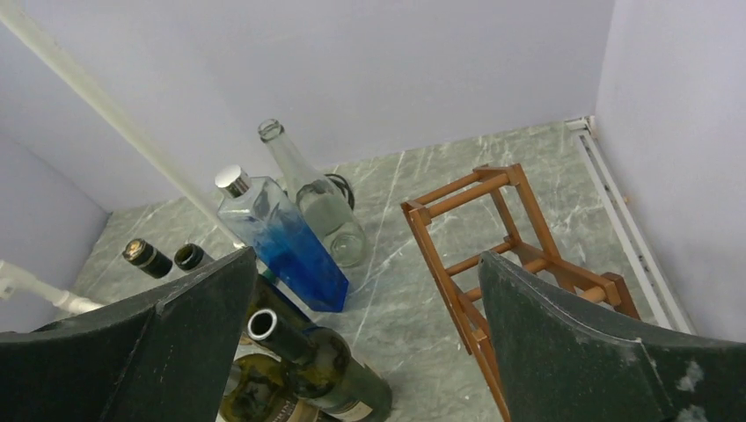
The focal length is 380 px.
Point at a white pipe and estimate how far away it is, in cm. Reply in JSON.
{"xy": [37, 40], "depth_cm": 41.4}
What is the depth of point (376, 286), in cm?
64.0
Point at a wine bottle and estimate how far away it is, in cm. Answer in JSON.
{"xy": [335, 381], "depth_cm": 37.6}
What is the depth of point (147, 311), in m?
0.08
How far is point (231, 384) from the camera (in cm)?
38.0
